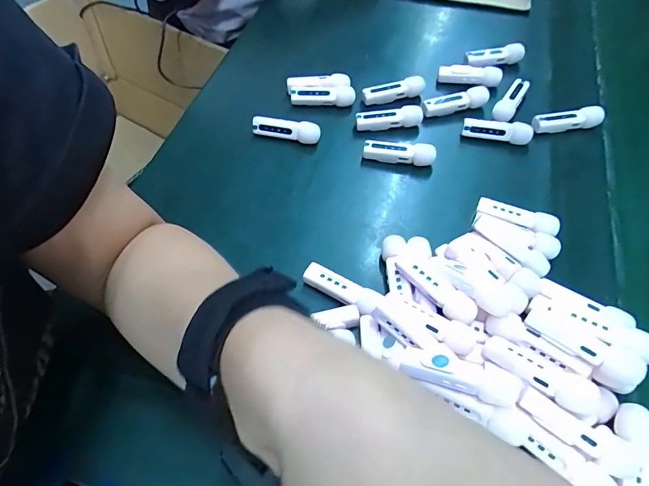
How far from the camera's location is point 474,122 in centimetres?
39.4

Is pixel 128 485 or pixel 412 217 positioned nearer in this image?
pixel 128 485

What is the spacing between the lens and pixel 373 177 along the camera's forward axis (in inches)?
14.95

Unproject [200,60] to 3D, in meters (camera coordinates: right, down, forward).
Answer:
(-0.198, -0.291, 0.660)

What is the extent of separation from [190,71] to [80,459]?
0.619 m

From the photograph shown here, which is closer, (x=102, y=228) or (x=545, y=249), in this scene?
(x=102, y=228)

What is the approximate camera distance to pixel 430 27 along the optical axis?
1.677 ft

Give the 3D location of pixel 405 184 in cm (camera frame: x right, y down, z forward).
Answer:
(7.4, -5.3, 37.6)

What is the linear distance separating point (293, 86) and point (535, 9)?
0.339 metres

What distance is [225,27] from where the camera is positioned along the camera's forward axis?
0.701m

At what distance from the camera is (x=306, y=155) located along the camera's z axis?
1.292 ft

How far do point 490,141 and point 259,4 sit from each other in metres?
0.468

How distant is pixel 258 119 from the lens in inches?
15.44

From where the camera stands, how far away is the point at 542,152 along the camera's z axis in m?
0.398

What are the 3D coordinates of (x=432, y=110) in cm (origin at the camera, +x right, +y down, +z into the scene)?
(10.7, -13.2, 41.2)

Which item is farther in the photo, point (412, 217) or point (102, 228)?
point (412, 217)

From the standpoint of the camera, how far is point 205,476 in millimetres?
248

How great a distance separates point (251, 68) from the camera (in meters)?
0.555

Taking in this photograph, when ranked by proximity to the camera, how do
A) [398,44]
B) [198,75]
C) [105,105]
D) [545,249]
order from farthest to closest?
[198,75] > [398,44] > [545,249] > [105,105]

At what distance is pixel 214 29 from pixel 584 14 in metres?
0.553

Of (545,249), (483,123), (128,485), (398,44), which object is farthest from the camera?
(398,44)

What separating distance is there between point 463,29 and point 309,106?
0.812 ft

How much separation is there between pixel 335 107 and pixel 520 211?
0.679 ft
